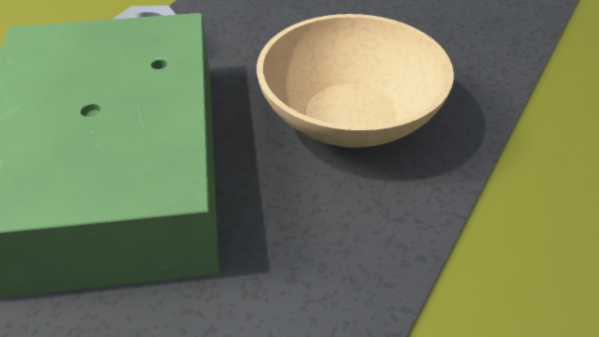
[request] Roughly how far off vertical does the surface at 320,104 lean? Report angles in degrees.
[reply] 90
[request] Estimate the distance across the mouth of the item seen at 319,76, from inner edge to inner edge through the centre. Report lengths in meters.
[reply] 0.090
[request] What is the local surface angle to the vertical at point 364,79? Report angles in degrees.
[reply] 51
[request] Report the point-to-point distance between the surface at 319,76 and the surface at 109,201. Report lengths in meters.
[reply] 0.147
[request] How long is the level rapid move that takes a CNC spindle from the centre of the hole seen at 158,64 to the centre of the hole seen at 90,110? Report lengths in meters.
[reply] 0.042
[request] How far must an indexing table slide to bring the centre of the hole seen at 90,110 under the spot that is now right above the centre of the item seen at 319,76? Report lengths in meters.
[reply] 0.125
